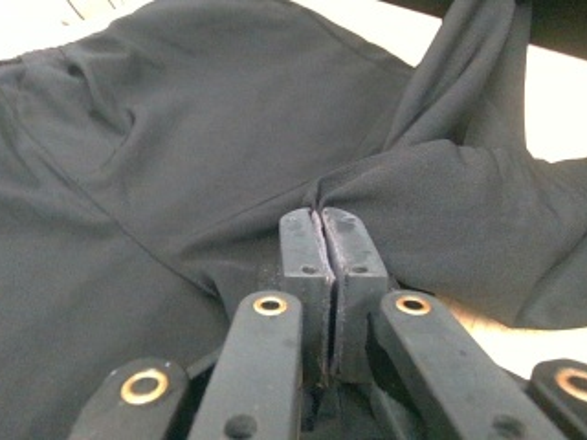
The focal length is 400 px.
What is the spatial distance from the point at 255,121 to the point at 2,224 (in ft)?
0.51

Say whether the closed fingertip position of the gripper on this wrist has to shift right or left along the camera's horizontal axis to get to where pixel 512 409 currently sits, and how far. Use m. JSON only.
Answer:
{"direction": "right", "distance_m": 0.024}

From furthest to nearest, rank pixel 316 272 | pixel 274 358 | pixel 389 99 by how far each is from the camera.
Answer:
pixel 389 99, pixel 316 272, pixel 274 358

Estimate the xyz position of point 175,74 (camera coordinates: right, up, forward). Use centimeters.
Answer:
(-8.6, 10.5, 28.4)

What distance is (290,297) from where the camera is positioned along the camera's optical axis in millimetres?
78

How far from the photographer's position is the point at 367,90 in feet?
0.97

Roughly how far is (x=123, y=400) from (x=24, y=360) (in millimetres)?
132

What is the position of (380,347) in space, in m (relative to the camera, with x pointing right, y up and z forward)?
(0.017, -0.025, 0.078)

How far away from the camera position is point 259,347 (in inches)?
2.52

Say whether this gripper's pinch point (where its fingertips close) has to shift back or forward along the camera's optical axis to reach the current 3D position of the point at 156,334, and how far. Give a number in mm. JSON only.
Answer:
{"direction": "forward", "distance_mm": 49}

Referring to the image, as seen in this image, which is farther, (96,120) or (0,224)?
(96,120)

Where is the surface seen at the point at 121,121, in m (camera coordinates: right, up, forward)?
(-0.110, 0.063, 0.249)

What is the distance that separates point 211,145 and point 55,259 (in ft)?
0.36

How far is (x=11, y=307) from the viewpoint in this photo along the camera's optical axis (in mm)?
168

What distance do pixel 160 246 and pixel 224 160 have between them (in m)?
0.07

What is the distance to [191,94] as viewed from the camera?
276mm

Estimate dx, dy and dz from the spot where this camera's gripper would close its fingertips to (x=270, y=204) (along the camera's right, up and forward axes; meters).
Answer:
(-0.017, 0.016, 0.097)

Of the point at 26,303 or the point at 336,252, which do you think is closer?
the point at 336,252

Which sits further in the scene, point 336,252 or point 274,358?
point 336,252

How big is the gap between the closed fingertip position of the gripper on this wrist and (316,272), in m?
0.03

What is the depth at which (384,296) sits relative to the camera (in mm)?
80

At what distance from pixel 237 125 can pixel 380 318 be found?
20.6 cm

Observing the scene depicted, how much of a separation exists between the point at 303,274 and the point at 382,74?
0.27 metres

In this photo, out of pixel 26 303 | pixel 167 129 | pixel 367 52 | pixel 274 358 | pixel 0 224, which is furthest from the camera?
pixel 367 52

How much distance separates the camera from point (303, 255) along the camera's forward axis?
0.09 metres

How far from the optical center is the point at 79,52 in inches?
10.61

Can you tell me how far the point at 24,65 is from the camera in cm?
26.4
